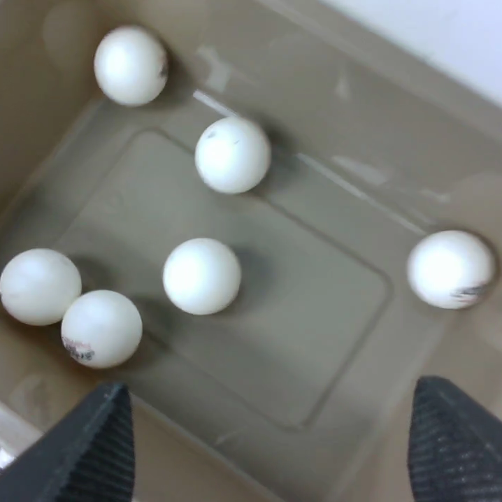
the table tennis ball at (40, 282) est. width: 3.2 centimeters
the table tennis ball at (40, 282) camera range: 28.0 centimeters
